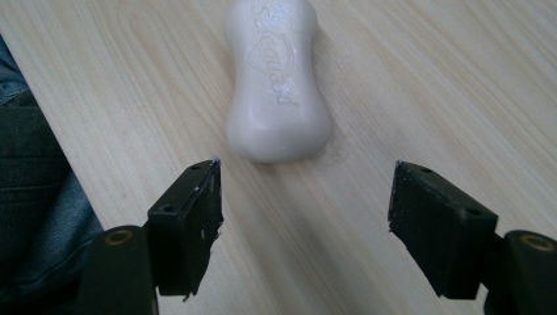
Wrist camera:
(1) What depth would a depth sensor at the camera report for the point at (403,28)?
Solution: 17.8 cm
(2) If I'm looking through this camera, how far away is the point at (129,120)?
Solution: 16.2 cm
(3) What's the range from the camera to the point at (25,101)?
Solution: 20.9 cm
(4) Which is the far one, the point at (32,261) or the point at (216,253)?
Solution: the point at (32,261)
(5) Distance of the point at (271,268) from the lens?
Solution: 14.7 cm
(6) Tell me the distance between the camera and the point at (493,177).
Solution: 16.0 cm
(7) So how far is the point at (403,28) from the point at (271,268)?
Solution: 16.4 cm
